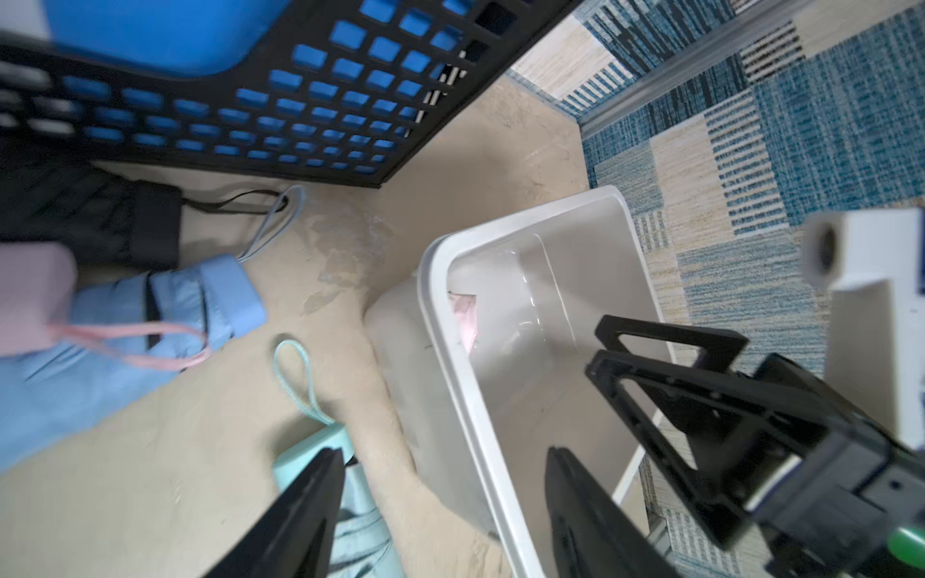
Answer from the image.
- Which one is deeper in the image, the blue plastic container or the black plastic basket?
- The black plastic basket.
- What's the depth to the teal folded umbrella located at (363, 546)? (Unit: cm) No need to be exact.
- About 23cm.
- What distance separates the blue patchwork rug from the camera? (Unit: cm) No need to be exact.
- About 53cm.
